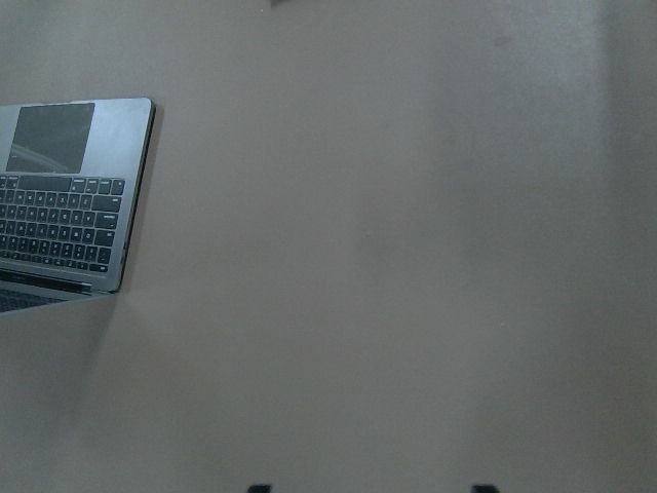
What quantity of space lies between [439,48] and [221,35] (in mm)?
236

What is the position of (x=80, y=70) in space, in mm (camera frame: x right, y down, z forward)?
(-304, -213, 578)

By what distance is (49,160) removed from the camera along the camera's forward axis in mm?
558

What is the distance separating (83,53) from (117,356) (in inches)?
14.69

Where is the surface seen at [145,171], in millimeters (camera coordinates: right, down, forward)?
(-197, -79, 506)

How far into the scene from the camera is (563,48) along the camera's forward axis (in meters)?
0.36

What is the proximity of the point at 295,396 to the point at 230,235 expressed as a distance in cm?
16.0

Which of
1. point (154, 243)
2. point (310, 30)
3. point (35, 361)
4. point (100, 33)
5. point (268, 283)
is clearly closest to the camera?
point (268, 283)

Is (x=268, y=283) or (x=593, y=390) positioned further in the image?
(x=268, y=283)

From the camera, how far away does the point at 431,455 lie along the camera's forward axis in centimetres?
34.7

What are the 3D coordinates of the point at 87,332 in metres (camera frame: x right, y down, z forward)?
(-0.256, 0.092, 0.501)

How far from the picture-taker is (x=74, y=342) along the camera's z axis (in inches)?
19.94

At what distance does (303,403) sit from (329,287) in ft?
0.32

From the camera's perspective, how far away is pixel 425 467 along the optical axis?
1.140ft

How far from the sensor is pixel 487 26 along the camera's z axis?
385 millimetres

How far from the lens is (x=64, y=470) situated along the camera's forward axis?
1.587 ft

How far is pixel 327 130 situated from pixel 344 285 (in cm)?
14.0

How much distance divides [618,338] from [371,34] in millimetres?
316

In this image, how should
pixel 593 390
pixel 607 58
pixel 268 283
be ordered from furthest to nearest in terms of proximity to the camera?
pixel 268 283 → pixel 607 58 → pixel 593 390

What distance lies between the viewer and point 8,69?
2.095 feet

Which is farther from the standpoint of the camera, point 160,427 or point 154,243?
point 154,243

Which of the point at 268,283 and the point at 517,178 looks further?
the point at 268,283

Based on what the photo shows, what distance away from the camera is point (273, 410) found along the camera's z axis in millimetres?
402
